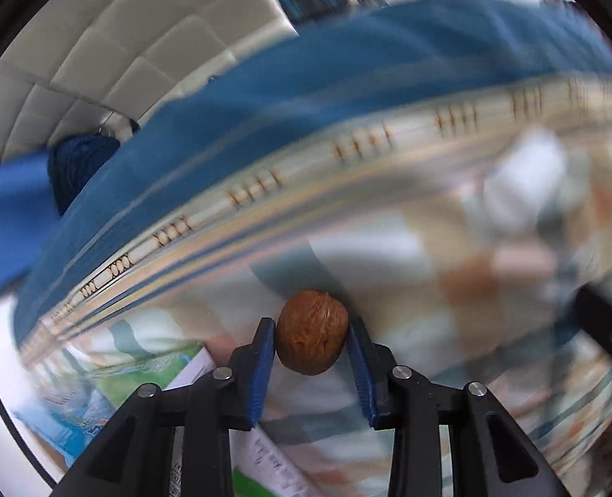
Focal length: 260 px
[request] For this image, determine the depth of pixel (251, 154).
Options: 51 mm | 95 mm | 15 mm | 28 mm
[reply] 95 mm
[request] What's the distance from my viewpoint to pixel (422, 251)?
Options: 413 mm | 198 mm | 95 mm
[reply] 95 mm
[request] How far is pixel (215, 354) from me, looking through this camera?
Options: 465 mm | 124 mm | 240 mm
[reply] 124 mm
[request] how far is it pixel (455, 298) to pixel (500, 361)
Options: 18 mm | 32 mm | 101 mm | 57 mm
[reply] 57 mm
